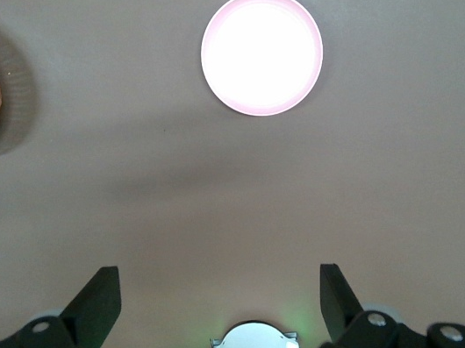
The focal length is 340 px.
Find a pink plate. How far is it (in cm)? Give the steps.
Position in the image: (263, 53)
Edges: (201, 53), (322, 53)
Span in pixels = 322 - 201 = 121 px
True span ~ 19.8 cm
Depth = focal length * true span / span in pixels = 340 * 19.8 / 121 = 55.6 cm
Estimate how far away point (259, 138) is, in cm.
61.0
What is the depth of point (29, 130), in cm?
61.9
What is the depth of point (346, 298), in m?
0.117
